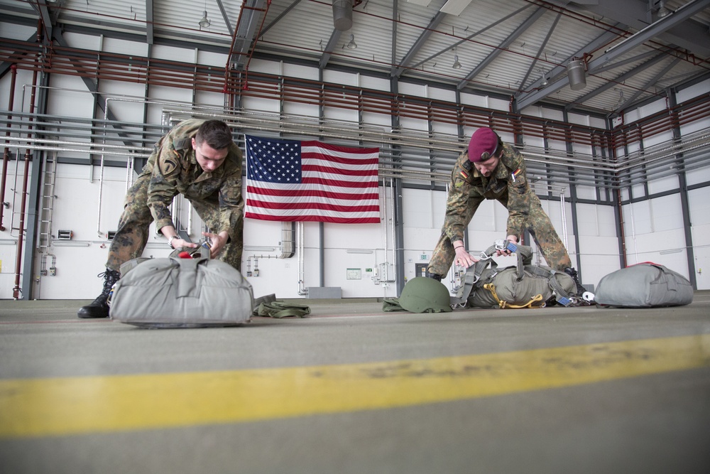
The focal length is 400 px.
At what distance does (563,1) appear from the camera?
732 centimetres

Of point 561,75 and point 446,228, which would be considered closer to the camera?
point 446,228

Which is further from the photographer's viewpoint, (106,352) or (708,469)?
(106,352)

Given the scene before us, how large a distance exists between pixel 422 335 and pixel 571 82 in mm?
9866

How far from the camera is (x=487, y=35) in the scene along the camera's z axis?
28.9 ft

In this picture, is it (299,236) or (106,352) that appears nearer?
(106,352)

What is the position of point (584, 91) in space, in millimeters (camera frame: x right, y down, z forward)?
(6347, -4022, 11109)

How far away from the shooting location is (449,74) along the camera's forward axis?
33.0 ft

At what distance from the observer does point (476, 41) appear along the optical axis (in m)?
8.91

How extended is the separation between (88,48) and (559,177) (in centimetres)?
1139

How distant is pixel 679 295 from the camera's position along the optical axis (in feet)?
8.43

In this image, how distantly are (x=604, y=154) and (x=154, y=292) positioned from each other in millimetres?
13558

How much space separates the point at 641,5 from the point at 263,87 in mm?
7464

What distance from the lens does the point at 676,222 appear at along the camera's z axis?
10508 millimetres

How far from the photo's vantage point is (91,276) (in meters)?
7.36

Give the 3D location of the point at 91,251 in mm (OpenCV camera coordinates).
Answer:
(-4874, 276, 7430)

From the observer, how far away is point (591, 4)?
693 centimetres

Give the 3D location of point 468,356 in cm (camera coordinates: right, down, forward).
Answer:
(20, 21, 72)

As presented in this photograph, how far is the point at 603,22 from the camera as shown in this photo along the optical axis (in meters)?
8.36

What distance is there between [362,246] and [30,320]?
713 centimetres

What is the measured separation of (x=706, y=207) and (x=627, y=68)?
397 cm

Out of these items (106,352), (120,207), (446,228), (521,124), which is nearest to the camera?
(106,352)

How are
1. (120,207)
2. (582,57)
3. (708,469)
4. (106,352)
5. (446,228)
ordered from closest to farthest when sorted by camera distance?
1. (708,469)
2. (106,352)
3. (446,228)
4. (120,207)
5. (582,57)
